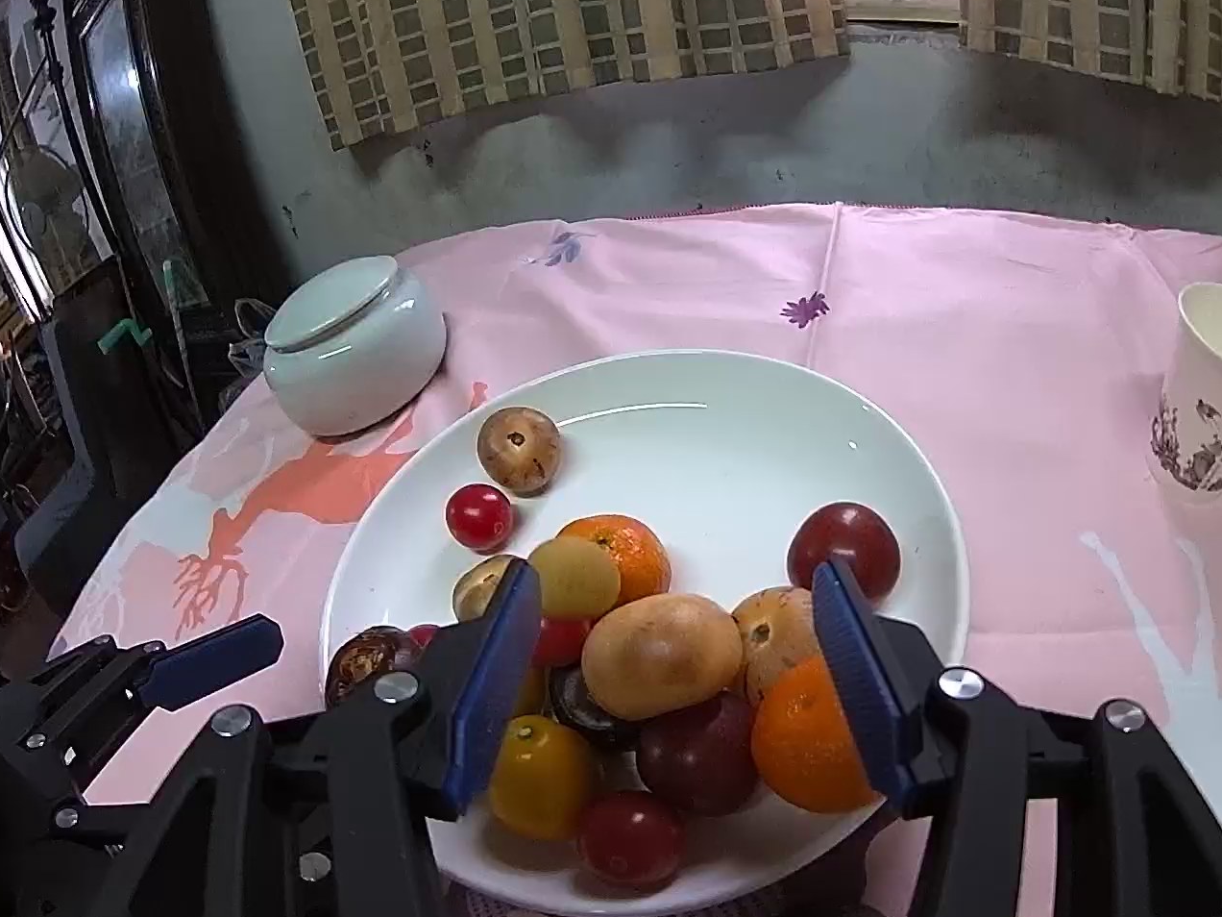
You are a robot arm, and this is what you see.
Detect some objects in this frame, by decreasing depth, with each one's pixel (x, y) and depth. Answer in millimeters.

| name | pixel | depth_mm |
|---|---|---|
| white ceramic jar | [357, 341] | 327 |
| brown potato | [520, 449] | 267 |
| red tomato | [479, 517] | 246 |
| brown potato | [474, 590] | 204 |
| orange fruit | [642, 561] | 201 |
| red tomato | [855, 532] | 189 |
| brown potato | [578, 578] | 182 |
| red tomato | [560, 641] | 175 |
| black round object | [573, 706] | 174 |
| brown potato | [774, 624] | 171 |
| brown potato | [650, 656] | 144 |
| yellow tomato | [545, 776] | 143 |
| orange fruit | [804, 749] | 127 |
| red tomato | [634, 839] | 127 |

